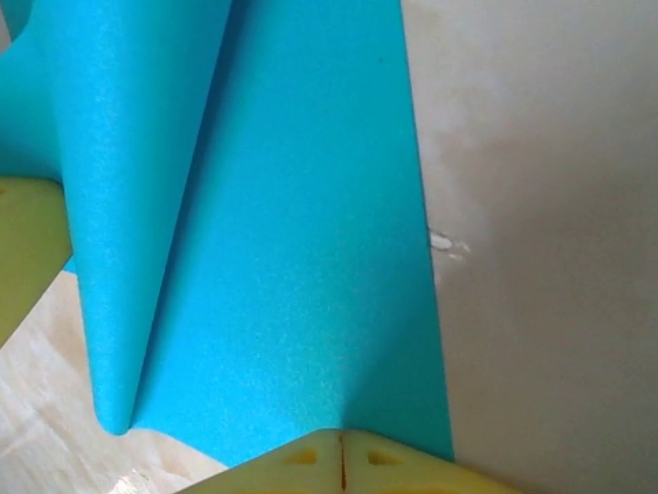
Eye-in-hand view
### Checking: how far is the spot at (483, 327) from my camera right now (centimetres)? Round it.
7

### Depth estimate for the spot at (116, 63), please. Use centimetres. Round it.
7

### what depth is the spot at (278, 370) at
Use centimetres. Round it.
10

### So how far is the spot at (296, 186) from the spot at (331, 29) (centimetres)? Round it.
2

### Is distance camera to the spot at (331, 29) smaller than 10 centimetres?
yes

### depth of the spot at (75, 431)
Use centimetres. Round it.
19

